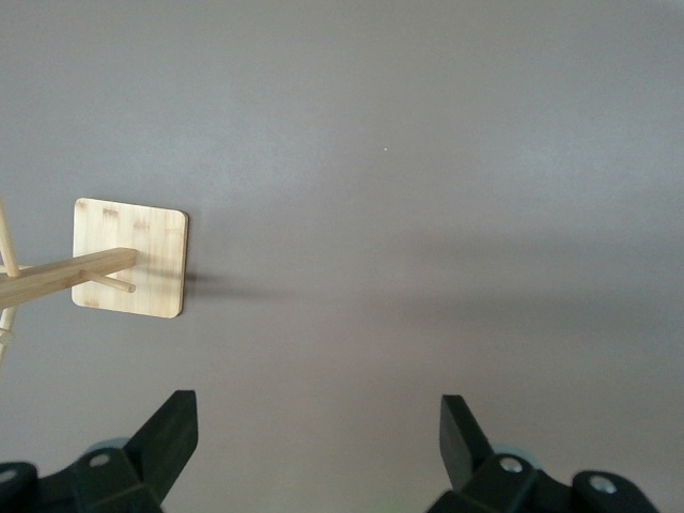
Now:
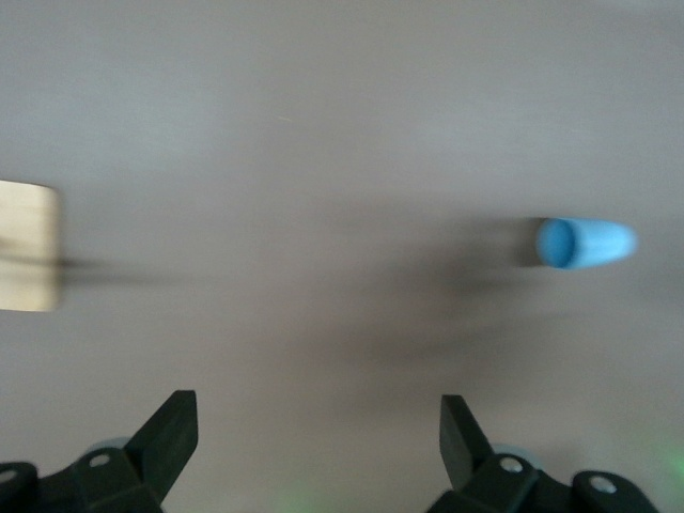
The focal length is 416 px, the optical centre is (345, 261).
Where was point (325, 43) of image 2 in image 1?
[421, 82]
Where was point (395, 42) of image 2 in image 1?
[488, 78]
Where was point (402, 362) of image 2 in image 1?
[489, 389]
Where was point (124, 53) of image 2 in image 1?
[248, 100]
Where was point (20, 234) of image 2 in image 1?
[157, 251]
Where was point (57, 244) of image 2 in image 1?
[184, 259]
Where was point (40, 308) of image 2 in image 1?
[166, 314]
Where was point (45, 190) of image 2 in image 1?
[178, 214]
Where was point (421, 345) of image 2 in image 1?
[509, 373]
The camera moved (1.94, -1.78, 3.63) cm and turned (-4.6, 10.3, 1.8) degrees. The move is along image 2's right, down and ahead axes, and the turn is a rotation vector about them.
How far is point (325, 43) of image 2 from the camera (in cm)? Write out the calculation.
Match in image 1: (421, 82)
Lens distortion: small
Without the rotation = (421, 82) rotated by (4.6, -10.3, -1.8) degrees = (341, 43)
Shift in x = 341 - 325 = 16 px
Pixels from centre = 341 - 345 = -4 px
Depth = (focal length × move right - pixels from centre × move ahead) / shift = (416 × 1.94 - (-4) × 3.63) / 16 = (807.04 - (-14.52)) / 16 = 821.56 / 16 = 51.3 cm
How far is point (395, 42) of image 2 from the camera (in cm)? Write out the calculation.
Match in image 1: (488, 78)
Lens distortion: small
Without the rotation = (488, 78) rotated by (4.6, -10.3, -1.8) degrees = (406, 42)
Shift in x = 406 - 395 = 11 px
Pixels from centre = 406 - 345 = 61 px
Depth = (focal length × move right - pixels from centre × move ahead) / shift = (416 × 1.94 - 61 × 3.63) / 11 = (807.04 - 221.43) / 11 = 585.61 / 11 = 53.2 cm
